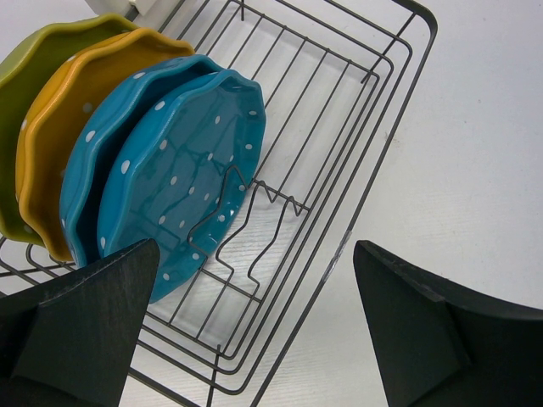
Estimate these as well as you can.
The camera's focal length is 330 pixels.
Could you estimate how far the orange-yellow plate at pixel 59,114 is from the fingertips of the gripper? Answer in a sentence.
The Euclidean distance from the gripper fingertips to the orange-yellow plate at pixel 59,114 is 14.1 cm.
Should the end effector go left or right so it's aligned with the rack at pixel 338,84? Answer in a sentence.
Aligning the TCP with the rack requires a shift to the right.
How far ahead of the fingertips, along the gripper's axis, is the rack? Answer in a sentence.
The approach depth from the fingertips to the rack is about 30.1 cm.
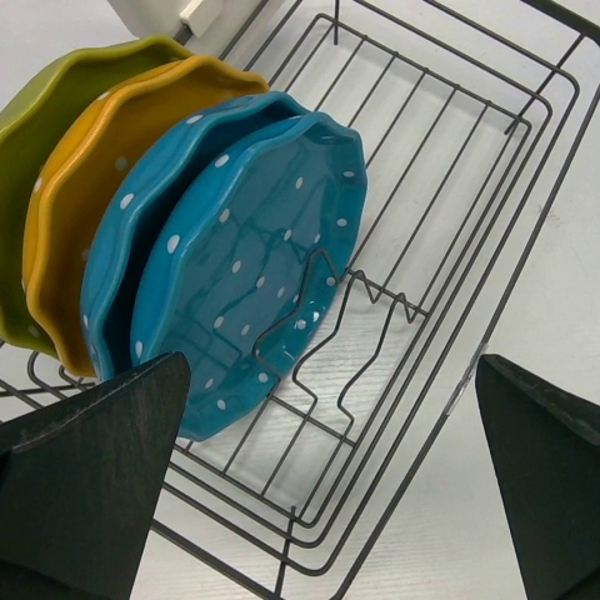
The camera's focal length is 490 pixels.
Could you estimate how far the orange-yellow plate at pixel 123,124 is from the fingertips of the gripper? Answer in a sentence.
The Euclidean distance from the gripper fingertips to the orange-yellow plate at pixel 123,124 is 14.9 cm.
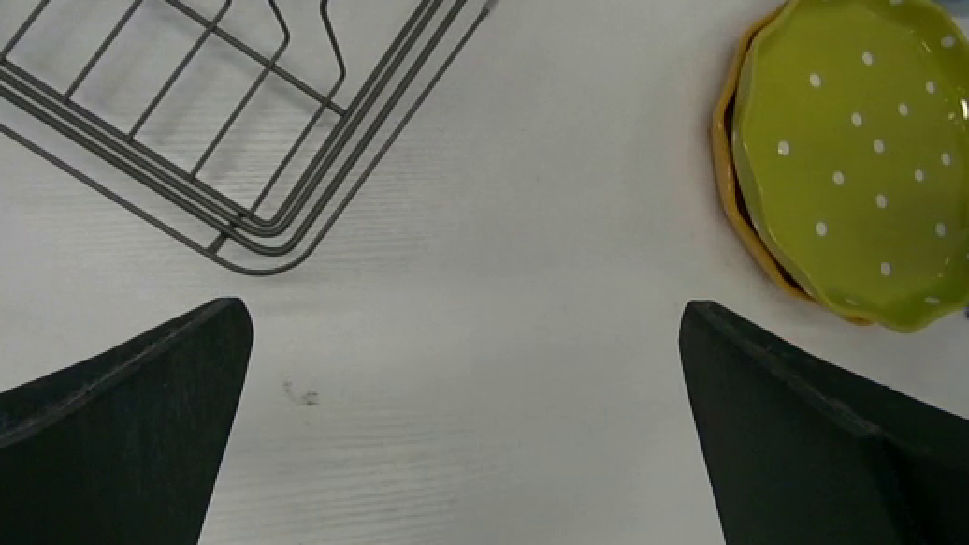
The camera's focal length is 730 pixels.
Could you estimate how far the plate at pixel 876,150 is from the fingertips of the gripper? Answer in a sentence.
The Euclidean distance from the gripper fingertips to the plate at pixel 876,150 is 34.4 cm.
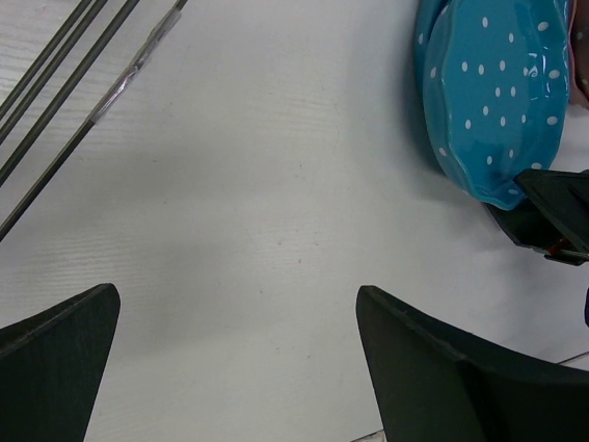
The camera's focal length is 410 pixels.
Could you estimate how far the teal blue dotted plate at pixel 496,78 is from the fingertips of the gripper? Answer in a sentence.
The Euclidean distance from the gripper fingertips to the teal blue dotted plate at pixel 496,78 is 31.6 cm.
